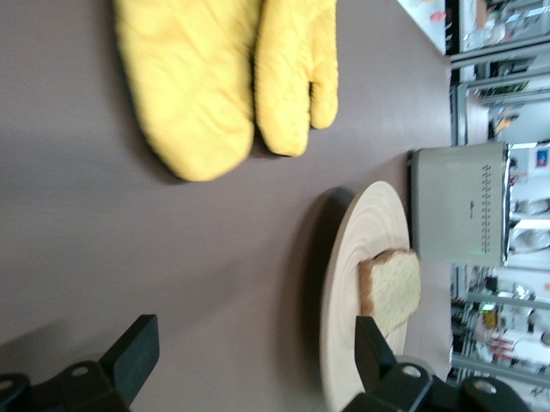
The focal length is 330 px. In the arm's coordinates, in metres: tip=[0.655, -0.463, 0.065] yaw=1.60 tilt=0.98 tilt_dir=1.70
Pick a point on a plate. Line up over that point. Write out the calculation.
Plate: at (373, 227)
Spot straight below the gripper: (169, 313)
Gap right in the image ≈ 0.287 m
Gap up in the image ≈ 0.038 m
Image right, in the arm's axes = (cos(yaw), sin(yaw)) = (cos(1.60), sin(1.60)) = (-0.029, 1.000)
Image up, in the arm's axes = (-sin(yaw), cos(yaw)) = (-1.000, -0.029)
Move = gap right × image right + gap up × image up = 0.287 × (-0.029, 1.000) + 0.038 × (-1.000, -0.029) = (-0.046, 0.286) m
Goal = tip + move = (0.655, -0.463) + (-0.046, 0.286) = (0.609, -0.177) m
Distance to move = √((-0.046)² + 0.286²) = 0.290 m
Lined up before moving (within 0.02 m)? 0.290 ≥ 0.02, so no
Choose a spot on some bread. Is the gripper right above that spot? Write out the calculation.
Bread: at (390, 287)
Spot straight below the gripper: (169, 313)
Gap right in the image ≈ 0.306 m
Gap up in the image ≈ -0.043 m, ignoring height (the point only appears above the landing spot because of the viewpoint)
Image right, in the arm's axes = (cos(yaw), sin(yaw)) = (cos(1.60), sin(1.60)) = (-0.029, 1.000)
Image up, in the arm's axes = (-sin(yaw), cos(yaw)) = (-1.000, -0.029)
Move = gap right × image right + gap up × image up = 0.306 × (-0.029, 1.000) + (-0.043) × (-1.000, -0.029) = (0.034, 0.307) m
Goal = tip + move = (0.655, -0.463) + (0.034, 0.307) = (0.689, -0.156) m
Distance to move = √(0.034² + 0.307²) = 0.309 m
Lined up (within 0.02 m)? 0.309 ≥ 0.02, so no
